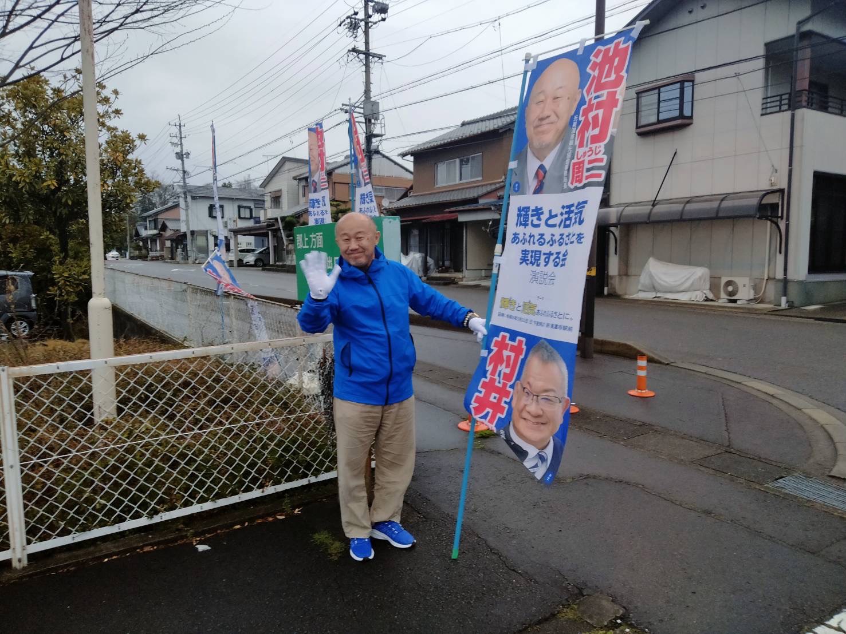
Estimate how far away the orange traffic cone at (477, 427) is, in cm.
553.5
